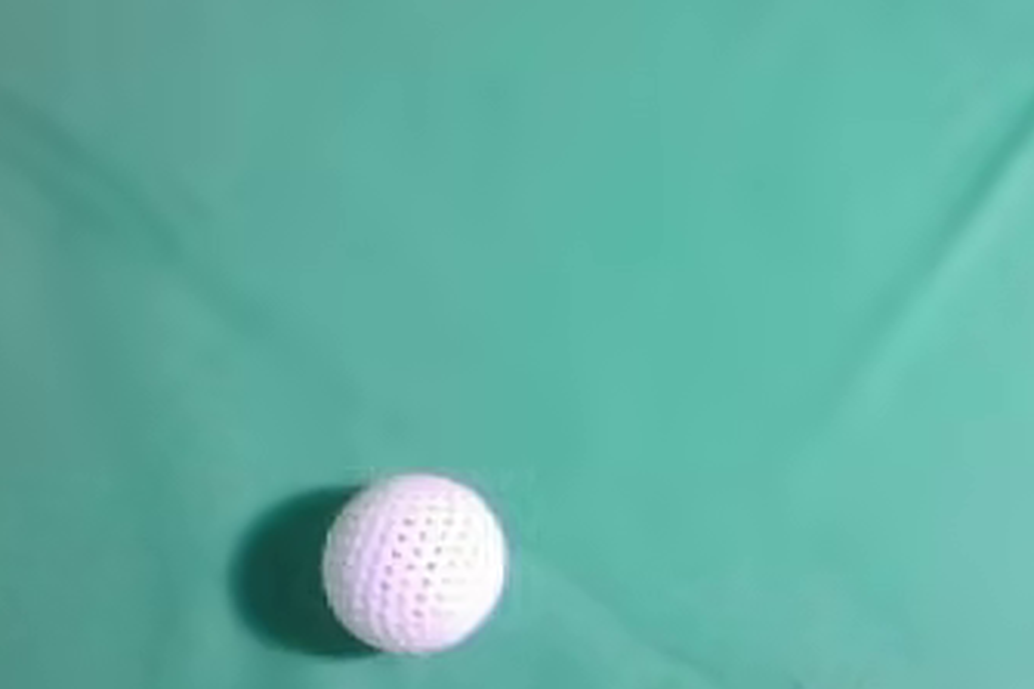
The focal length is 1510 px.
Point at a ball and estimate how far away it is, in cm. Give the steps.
Location: (418, 563)
Edges: (319, 563), (507, 563)
Apparent size = 507 - 319 = 188 px
Physical size ≈ 4.1 cm
Distance from the camera = focal length × physical size / apparent size = 1510 × 4.1 / 188 = 32.9 cm
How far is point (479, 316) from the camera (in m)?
0.367
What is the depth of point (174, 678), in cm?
34.5
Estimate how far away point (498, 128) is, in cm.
37.5
